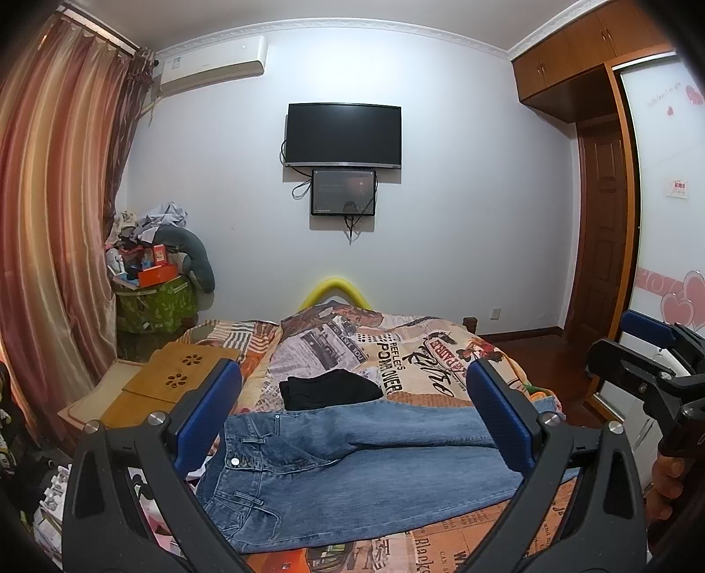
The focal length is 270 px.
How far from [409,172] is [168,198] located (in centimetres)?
172.6

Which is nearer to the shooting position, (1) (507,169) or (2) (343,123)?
(2) (343,123)

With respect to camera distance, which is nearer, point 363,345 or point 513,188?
point 363,345

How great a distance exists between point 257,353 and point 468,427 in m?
0.88

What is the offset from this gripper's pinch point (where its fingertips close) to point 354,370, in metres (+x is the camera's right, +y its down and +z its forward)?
(0.006, 0.234, 0.709)

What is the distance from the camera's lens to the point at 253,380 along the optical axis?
0.75m

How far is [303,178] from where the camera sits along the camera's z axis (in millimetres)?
1634

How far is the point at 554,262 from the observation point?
1.95 m

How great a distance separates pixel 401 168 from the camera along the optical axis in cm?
166.5

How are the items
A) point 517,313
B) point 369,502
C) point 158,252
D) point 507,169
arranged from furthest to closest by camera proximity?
1. point 517,313
2. point 507,169
3. point 158,252
4. point 369,502

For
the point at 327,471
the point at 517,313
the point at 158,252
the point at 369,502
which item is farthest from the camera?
the point at 517,313

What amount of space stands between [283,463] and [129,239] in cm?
183.1

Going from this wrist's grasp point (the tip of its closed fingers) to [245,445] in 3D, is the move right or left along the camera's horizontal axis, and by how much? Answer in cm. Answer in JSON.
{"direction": "left", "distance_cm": 21.5}

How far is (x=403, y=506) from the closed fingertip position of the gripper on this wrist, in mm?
309

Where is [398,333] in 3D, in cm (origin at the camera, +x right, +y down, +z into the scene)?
(16.6, 17.4, 96.6)

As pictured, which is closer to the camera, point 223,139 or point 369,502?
point 369,502

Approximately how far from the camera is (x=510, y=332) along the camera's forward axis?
2063 mm

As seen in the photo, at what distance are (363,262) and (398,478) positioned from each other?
1.53 metres

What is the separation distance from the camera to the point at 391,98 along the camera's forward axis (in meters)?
1.53

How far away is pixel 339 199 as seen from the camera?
1617mm

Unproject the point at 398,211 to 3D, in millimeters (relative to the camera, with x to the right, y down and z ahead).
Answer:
(306, -493, 1737)

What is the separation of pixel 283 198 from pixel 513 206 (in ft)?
5.64

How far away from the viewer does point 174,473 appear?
46 mm

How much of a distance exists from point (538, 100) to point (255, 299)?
8.895 ft

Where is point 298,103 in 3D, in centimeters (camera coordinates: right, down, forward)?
(-35.2, -118.6, 144.8)

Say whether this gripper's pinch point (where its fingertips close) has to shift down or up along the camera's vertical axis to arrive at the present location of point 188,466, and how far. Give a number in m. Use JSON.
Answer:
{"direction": "down", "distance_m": 0.024}

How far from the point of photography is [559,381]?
1.39m
